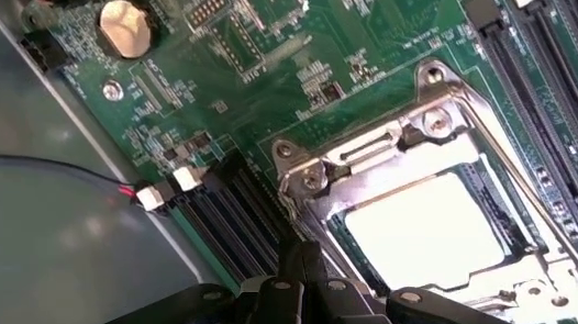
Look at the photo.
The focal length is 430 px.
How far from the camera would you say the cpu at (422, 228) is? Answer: Approximately 14.6 cm.
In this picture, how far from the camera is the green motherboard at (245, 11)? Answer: 14.0 cm, roughly.
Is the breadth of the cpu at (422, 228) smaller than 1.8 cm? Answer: No.
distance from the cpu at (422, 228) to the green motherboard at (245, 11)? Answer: Just about 9.3 cm.
